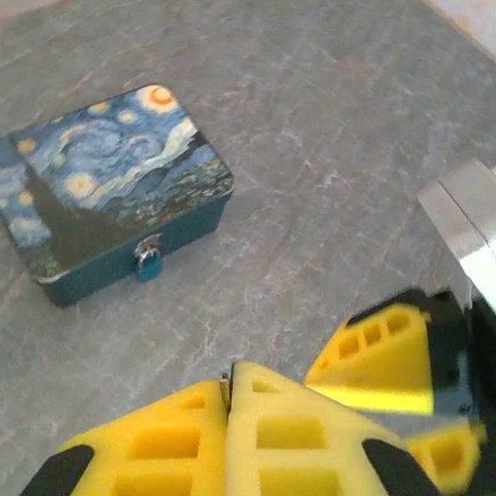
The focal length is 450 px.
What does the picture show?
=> A box with a swirling starry night painting on its lid sits on a grey marbled surface, with yellow gripper fingers in the foreground.
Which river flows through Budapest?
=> The Danube
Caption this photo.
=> Starry-night box near yellow gripper fingers
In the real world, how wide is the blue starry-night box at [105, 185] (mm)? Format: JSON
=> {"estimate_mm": 173}
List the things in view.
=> Painted box, small padlock, yellow gripper fingers, grey marbled surface, another yellow and black part, silver-coloured part
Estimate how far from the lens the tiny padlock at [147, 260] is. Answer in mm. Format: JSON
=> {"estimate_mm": 374}
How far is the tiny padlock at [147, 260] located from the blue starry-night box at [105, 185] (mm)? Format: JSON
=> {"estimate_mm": 72}
